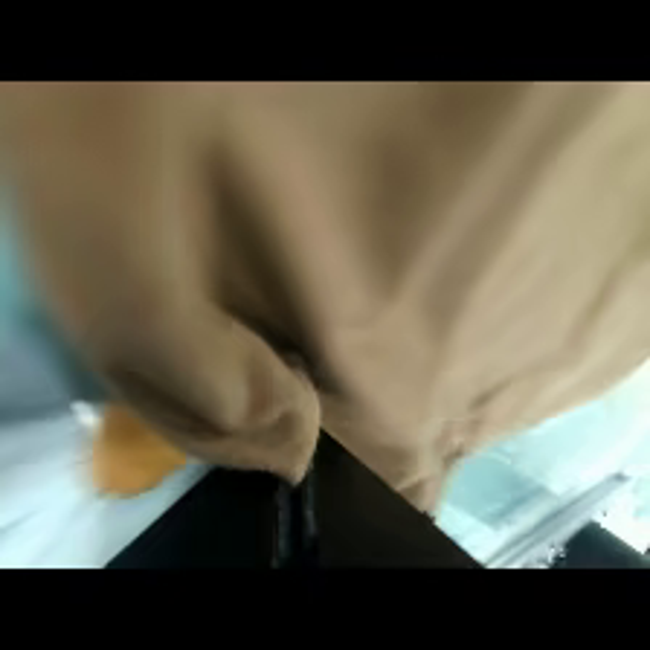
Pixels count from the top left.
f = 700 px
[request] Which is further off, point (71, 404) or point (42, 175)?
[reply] Point (71, 404).
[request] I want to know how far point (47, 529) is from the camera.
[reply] 16 cm.
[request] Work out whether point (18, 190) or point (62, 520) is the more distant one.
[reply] Point (62, 520).
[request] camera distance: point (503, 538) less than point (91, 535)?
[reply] No.
